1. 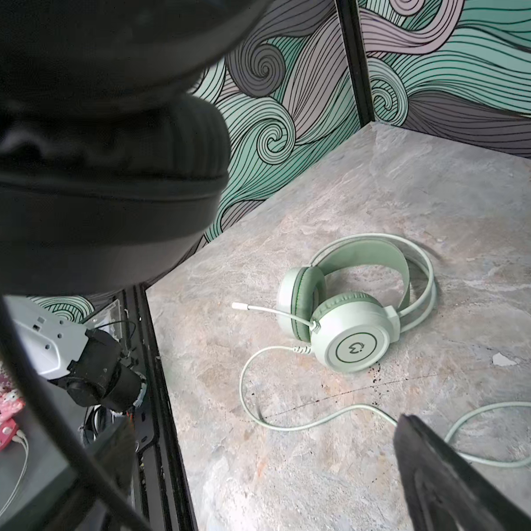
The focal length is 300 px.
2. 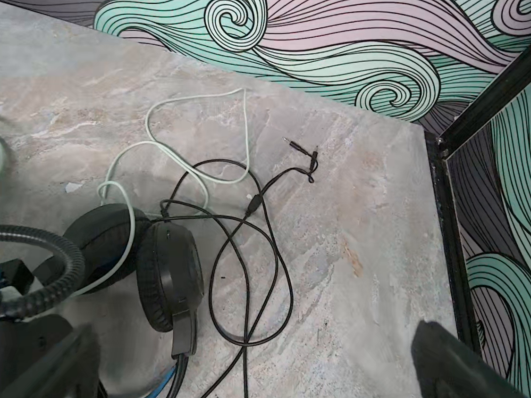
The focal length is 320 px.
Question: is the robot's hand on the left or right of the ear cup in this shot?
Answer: Right.

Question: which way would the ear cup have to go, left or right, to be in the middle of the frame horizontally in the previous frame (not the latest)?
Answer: Left.

